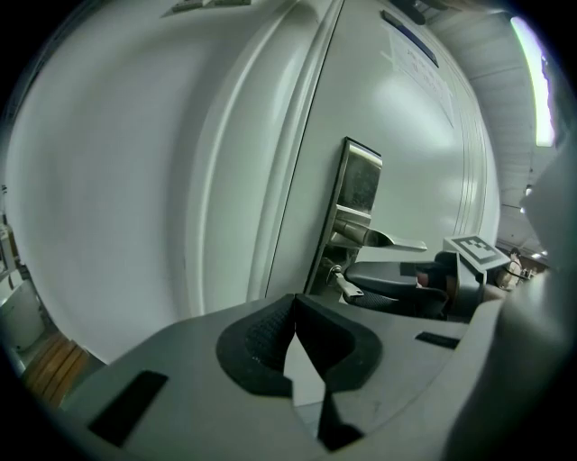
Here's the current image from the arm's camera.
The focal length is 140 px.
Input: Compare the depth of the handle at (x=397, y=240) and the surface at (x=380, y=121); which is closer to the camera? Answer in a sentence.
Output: For the handle at (x=397, y=240) versus the surface at (x=380, y=121), closer to the camera is the handle at (x=397, y=240).
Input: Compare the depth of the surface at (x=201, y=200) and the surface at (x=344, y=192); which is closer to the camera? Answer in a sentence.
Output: For the surface at (x=201, y=200) versus the surface at (x=344, y=192), closer to the camera is the surface at (x=201, y=200).
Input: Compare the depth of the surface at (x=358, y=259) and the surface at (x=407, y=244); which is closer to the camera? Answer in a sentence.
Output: For the surface at (x=358, y=259) versus the surface at (x=407, y=244), closer to the camera is the surface at (x=407, y=244).
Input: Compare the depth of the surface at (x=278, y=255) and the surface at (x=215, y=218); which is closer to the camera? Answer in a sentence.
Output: For the surface at (x=278, y=255) versus the surface at (x=215, y=218), closer to the camera is the surface at (x=215, y=218).
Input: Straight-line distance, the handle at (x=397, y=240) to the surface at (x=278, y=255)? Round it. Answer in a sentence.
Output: The handle at (x=397, y=240) and the surface at (x=278, y=255) are 6 inches apart.
